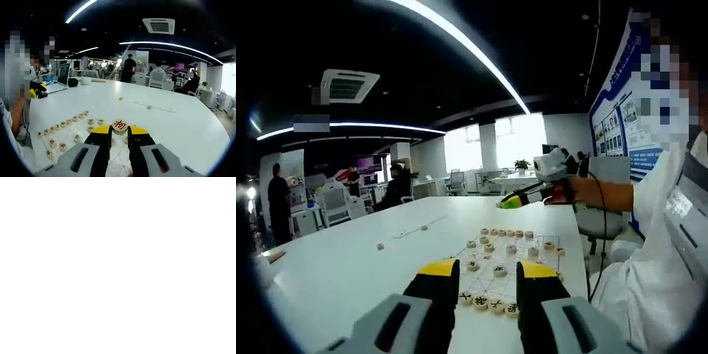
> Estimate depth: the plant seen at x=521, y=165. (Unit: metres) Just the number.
3.35
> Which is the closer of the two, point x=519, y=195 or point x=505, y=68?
point x=519, y=195
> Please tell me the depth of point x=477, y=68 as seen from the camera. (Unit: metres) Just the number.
2.28
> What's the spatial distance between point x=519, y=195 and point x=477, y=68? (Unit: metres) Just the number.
3.02
